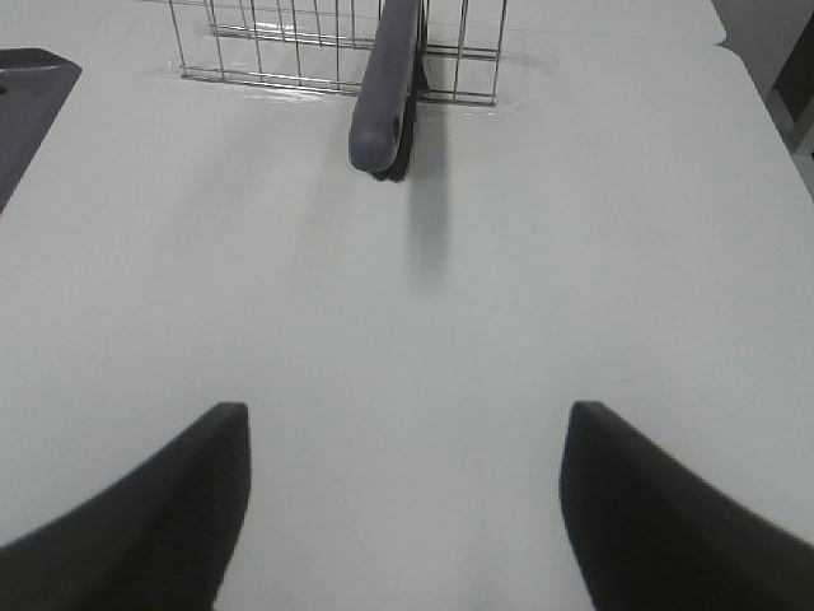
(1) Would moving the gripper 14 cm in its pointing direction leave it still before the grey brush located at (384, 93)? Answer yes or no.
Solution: yes
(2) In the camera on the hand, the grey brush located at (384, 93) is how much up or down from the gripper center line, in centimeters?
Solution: up: 4.3 cm
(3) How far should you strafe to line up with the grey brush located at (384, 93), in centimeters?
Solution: left: 0.7 cm
